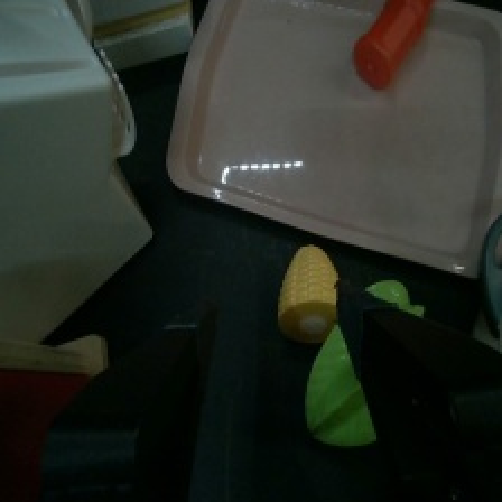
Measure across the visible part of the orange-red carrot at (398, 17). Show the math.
Actual size ≈ 2.9 cm
Edges: (384, 8), (422, 32)
Size in pixels = √((422 − 384)² + (32 − 8)²) = 45 px
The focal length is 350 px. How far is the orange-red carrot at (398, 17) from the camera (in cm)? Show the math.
Depth = focal length × actual size ÷ size in pixels = 350 × 2.9 ÷ 45 = 22.6 cm
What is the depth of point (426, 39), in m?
0.247
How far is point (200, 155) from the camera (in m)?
0.239
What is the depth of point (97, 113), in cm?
13.9
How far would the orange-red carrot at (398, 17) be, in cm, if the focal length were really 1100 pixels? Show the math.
Depth = focal length × actual size ÷ size in pixels = 1100 × 2.9 ÷ 45 = 70.9 cm
